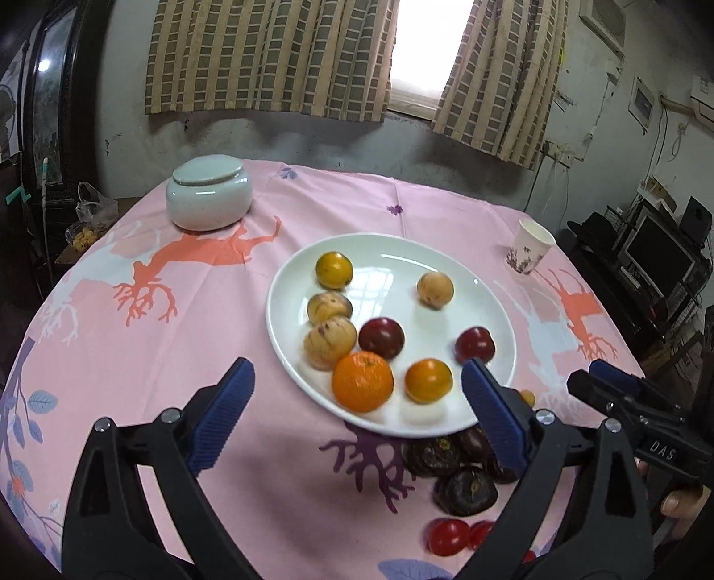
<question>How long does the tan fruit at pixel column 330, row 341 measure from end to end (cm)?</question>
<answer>4.4 cm</answer>
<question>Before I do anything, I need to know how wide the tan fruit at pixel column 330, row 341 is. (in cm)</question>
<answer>3.0 cm</answer>
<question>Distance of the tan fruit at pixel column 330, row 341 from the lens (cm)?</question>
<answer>19.9 cm</answer>
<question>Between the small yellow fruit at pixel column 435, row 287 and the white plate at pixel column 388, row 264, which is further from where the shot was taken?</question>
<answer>the white plate</answer>
